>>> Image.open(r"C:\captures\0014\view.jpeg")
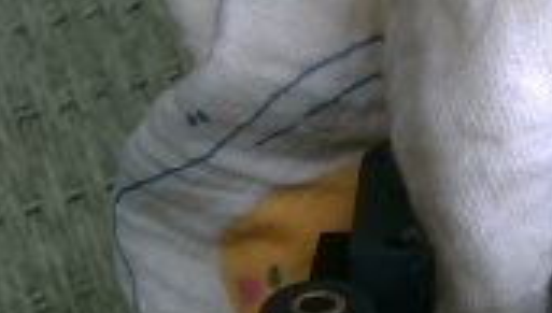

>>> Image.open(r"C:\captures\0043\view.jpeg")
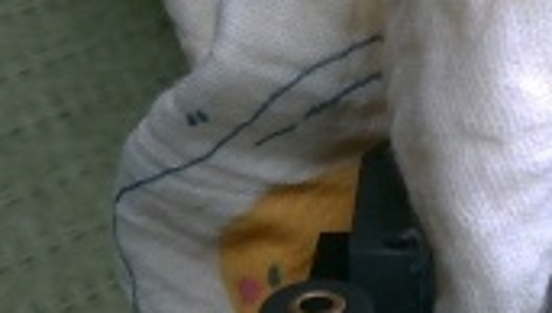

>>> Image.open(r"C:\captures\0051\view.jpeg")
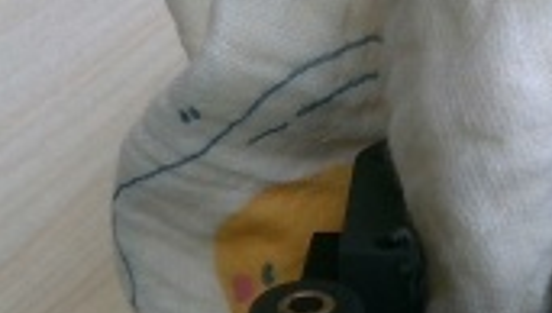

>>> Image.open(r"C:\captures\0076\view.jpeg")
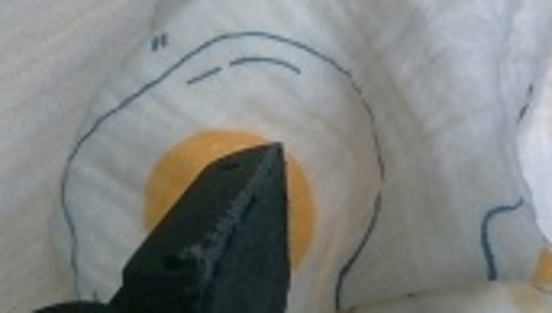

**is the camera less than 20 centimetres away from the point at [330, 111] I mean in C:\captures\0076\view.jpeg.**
yes

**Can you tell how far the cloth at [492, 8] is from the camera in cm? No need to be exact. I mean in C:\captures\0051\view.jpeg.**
7 centimetres

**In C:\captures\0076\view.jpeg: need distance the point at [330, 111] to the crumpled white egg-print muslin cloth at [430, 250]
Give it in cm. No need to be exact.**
4 centimetres

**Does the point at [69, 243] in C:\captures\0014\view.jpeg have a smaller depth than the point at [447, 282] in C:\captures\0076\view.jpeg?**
no

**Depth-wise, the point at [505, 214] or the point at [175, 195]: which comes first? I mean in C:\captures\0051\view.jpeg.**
the point at [505, 214]

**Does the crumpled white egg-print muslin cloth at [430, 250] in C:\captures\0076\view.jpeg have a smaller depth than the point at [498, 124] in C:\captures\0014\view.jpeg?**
no

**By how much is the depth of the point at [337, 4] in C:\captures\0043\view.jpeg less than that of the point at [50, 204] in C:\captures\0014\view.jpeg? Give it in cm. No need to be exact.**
12 centimetres

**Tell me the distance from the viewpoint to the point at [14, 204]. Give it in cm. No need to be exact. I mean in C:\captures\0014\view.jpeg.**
21 centimetres

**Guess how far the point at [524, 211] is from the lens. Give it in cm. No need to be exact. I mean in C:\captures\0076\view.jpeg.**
12 centimetres

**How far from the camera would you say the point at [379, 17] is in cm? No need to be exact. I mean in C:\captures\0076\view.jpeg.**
14 centimetres

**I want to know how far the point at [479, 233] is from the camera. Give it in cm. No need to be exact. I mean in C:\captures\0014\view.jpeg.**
8 centimetres

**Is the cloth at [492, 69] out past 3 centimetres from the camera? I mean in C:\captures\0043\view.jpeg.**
yes

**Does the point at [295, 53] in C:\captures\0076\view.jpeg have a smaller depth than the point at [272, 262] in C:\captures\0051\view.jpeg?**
no

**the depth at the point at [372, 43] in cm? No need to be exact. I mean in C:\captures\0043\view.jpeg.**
9 centimetres

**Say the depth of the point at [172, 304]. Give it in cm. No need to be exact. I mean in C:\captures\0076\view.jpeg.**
7 centimetres

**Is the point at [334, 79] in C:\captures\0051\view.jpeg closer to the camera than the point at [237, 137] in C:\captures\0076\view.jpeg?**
yes

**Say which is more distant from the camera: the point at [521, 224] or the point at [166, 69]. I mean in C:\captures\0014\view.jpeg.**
the point at [166, 69]

